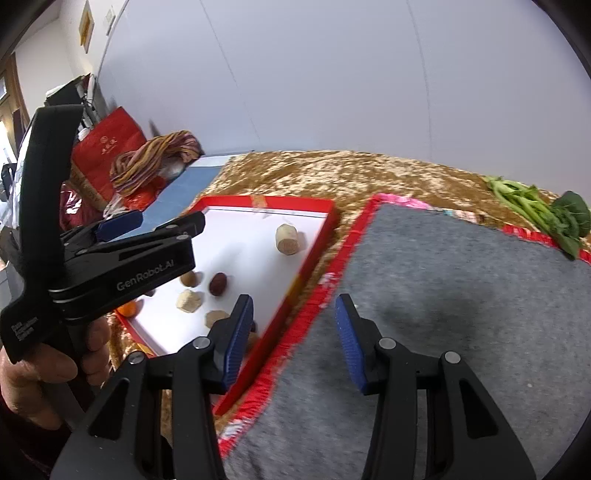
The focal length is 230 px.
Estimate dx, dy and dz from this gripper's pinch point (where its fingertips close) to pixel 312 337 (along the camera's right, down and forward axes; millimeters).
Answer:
(17, 43, 56)

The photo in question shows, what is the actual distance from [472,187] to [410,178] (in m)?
0.103

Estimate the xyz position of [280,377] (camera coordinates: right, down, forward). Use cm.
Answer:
(-0.9, 11.0, 16.6)

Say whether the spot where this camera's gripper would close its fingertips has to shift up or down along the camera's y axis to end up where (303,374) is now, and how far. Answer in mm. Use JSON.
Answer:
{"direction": "down", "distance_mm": 69}

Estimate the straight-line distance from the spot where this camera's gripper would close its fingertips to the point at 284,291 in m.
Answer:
0.109

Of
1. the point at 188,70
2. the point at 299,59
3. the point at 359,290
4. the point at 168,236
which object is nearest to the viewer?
the point at 168,236

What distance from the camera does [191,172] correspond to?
2.090ft

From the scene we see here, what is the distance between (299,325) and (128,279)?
0.148 metres

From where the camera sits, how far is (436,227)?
0.225 meters

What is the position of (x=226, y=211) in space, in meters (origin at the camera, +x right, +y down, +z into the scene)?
(-0.119, -0.062, 0.397)

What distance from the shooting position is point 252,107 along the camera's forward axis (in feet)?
1.484

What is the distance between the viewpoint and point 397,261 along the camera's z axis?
0.701 ft

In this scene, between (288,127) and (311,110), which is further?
(288,127)

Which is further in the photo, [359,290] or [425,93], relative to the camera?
[425,93]

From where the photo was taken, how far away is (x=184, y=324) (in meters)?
0.243

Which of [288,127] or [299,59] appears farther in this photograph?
[288,127]

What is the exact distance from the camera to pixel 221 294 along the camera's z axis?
0.260 meters

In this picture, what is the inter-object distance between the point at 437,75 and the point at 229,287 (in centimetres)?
41.4

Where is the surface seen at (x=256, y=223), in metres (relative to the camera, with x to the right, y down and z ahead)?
(-0.054, -0.032, 0.341)

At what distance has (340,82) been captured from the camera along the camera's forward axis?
308mm

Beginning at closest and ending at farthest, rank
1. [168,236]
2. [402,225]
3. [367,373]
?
1. [367,373]
2. [168,236]
3. [402,225]

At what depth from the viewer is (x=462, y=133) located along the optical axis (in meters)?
0.247

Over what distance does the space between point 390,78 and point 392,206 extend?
20.9 cm

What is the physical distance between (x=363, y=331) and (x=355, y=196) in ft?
0.832

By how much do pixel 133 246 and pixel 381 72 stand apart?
382 millimetres

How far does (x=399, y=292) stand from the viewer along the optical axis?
193 millimetres

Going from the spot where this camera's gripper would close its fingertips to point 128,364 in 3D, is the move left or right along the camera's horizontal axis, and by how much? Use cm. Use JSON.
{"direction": "left", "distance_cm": 6.0}
